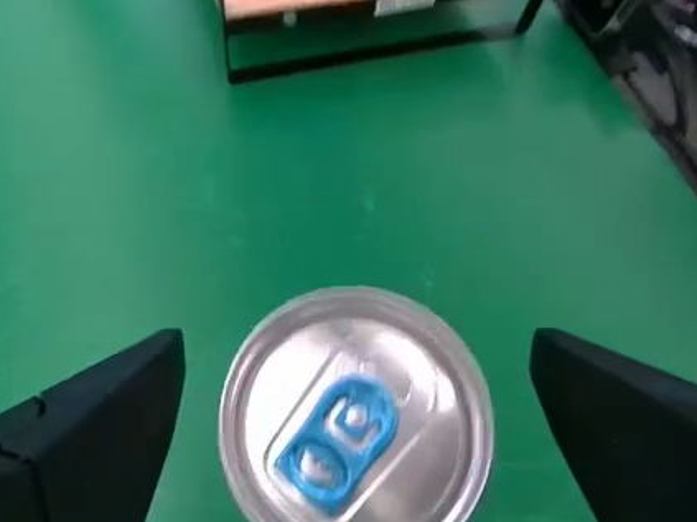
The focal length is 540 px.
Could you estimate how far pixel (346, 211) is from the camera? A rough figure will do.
The camera is 29 cm from pixel (346, 211).
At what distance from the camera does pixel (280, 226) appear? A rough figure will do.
About 28 cm.
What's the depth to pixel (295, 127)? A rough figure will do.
31 cm from the camera.
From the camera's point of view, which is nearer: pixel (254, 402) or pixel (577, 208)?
Pixel (254, 402).
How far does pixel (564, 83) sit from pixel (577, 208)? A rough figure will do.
I get 9 cm.
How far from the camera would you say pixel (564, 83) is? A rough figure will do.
Somewhere near 35 cm.
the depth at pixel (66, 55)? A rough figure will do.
31 cm, roughly.
